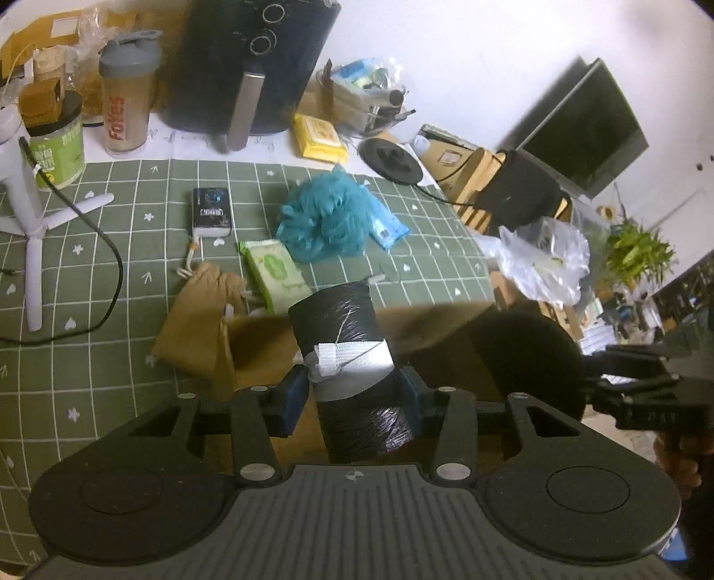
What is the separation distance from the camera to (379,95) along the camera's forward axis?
1.696ft

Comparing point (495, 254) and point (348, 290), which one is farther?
point (495, 254)

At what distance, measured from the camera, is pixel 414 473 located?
6.1 centimetres

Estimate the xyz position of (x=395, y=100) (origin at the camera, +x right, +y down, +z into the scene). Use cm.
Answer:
(7.2, -34.4, 50.5)

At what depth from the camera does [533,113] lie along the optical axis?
1.06m

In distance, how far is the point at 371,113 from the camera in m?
0.60

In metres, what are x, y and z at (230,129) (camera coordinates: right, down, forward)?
(-0.191, -0.260, 0.440)

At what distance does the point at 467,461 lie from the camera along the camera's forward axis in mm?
62

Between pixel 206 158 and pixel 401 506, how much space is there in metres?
0.56

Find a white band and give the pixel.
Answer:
(352, 370)

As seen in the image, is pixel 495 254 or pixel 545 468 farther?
pixel 495 254

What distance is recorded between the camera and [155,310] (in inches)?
12.82

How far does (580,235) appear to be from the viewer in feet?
2.25

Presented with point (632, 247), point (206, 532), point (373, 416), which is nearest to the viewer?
point (206, 532)

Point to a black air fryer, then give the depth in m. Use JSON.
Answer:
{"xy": [250, 67], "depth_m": 0.396}

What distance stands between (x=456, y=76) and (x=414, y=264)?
2.572ft

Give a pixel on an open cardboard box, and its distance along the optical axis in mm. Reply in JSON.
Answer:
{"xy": [429, 330], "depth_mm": 326}

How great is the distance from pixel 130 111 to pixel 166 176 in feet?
0.40

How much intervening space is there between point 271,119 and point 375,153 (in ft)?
0.81

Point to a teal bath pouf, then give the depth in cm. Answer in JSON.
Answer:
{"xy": [325, 218], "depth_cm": 40.9}

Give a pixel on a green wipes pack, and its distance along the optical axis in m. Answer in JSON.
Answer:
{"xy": [276, 271], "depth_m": 0.394}

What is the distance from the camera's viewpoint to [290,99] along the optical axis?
515 millimetres

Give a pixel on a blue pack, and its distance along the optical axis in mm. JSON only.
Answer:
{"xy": [386, 225], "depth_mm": 559}
